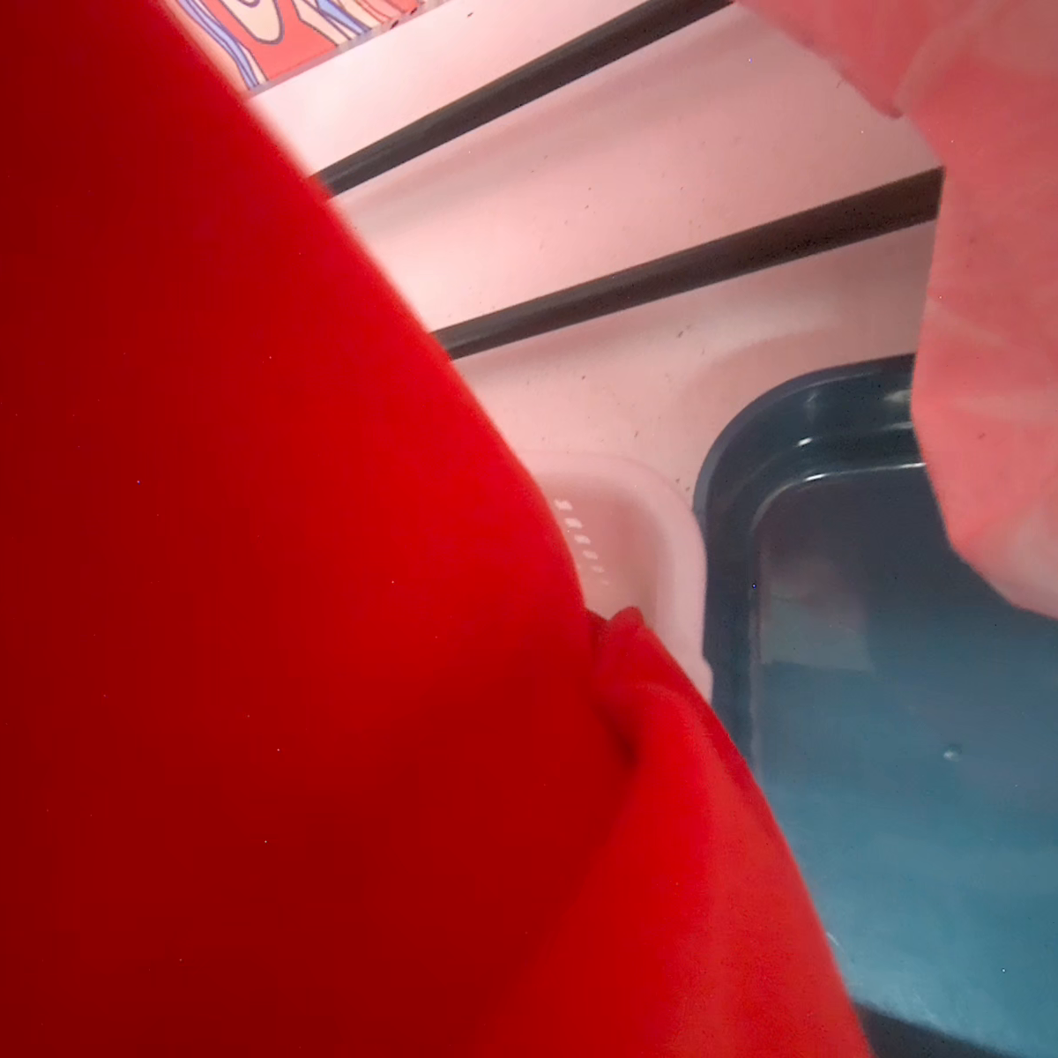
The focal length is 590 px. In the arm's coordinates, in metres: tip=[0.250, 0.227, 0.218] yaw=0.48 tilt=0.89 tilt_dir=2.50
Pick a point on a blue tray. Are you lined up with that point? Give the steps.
Blue tray: pixel (1048, 795)
Where the gripper would land if lowered straight down: (669, 784)
Gap right in the image: about 0.128 m
Gap up in the image: about 0.001 m
Image right, in the arm's axes = (cos(yaw), sin(yaw)) = (cos(0.48), sin(0.48)) = (0.887, 0.462)
Image up, in the arm's axes = (-sin(yaw), cos(yaw)) = (-0.462, 0.887)
Move = gap right * image right + gap up * image up = 0.128 * (0.887, 0.462) + 0.001 * (-0.462, 0.887) = (0.113, 0.060) m
Target = tip + move = (0.250, 0.227) + (0.113, 0.060) = (0.363, 0.287) m
Length of the move = sqrt(0.113^2 + 0.060^2) = 0.128 m
Lined up (within 0.02 m)? 0.128 >= 0.02, so no
